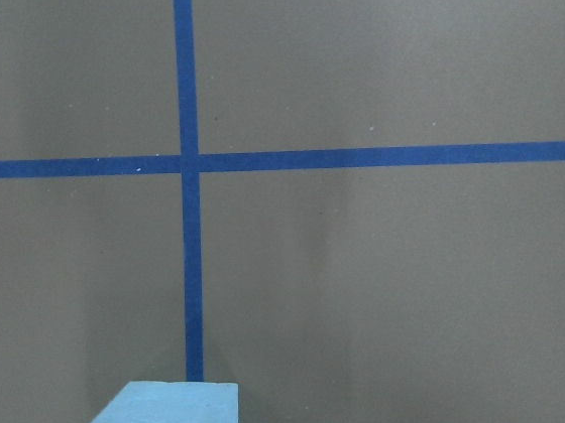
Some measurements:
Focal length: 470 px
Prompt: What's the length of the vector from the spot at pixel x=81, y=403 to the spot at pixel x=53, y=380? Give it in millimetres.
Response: 21

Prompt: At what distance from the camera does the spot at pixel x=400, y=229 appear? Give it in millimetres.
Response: 250

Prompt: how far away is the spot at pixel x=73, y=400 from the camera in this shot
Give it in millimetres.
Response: 269

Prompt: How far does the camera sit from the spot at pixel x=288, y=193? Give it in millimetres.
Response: 252

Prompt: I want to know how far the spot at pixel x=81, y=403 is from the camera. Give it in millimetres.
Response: 269

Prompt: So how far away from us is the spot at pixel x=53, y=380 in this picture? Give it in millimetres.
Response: 269

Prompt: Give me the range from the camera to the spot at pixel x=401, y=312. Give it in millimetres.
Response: 253

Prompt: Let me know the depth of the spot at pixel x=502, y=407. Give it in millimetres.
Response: 253

